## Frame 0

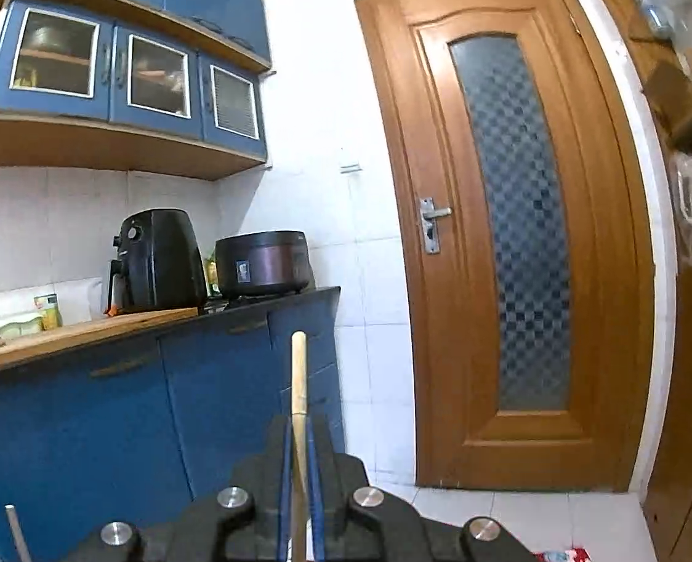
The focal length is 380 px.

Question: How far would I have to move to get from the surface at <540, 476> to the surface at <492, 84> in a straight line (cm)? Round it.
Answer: around 135cm

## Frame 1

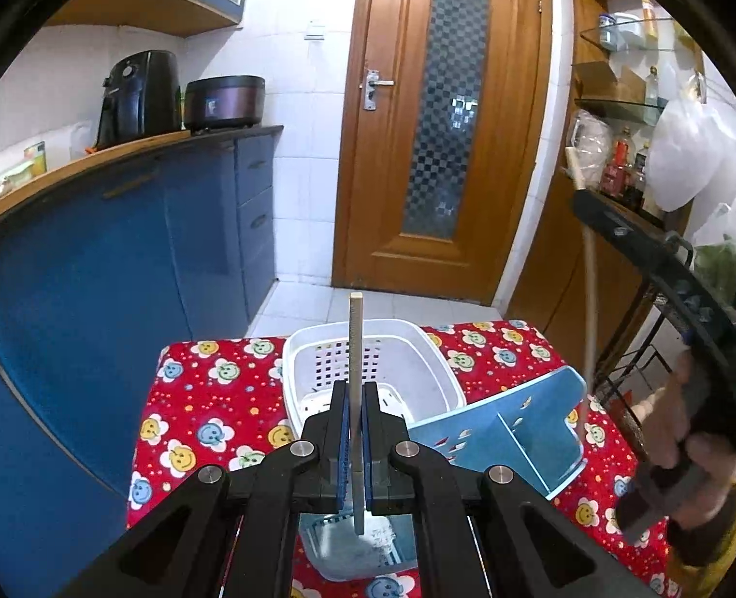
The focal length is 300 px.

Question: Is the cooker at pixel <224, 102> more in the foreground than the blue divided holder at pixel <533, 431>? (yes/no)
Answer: no

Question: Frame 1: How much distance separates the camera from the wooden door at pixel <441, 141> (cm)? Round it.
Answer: around 112cm

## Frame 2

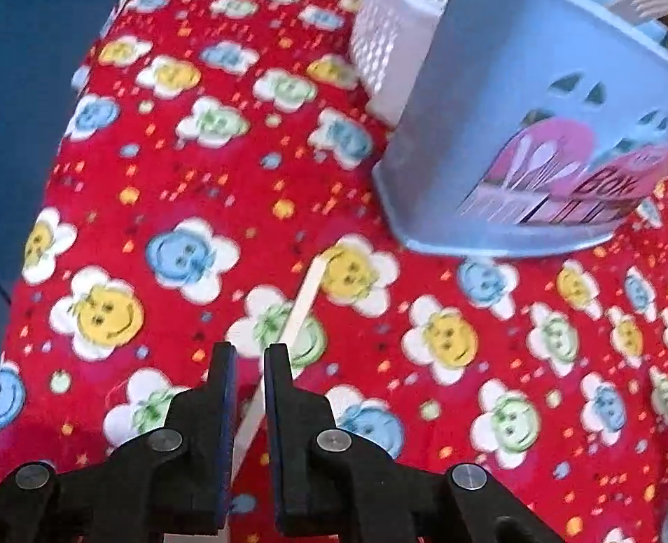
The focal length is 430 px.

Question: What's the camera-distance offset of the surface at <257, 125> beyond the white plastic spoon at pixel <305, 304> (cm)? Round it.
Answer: around 5cm

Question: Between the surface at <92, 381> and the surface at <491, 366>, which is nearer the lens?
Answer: the surface at <92, 381>

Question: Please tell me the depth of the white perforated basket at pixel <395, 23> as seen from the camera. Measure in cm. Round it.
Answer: around 21cm

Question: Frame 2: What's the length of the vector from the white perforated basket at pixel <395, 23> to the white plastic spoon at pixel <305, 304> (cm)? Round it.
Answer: around 16cm

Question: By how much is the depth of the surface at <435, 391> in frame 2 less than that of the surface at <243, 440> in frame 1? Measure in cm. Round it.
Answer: 7cm

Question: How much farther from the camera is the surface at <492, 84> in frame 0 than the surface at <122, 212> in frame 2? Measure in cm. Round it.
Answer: 92cm

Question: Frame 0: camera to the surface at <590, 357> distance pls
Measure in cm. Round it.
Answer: around 103cm

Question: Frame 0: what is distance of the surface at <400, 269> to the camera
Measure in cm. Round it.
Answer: around 131cm

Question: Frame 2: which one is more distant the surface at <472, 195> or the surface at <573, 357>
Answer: the surface at <573, 357>

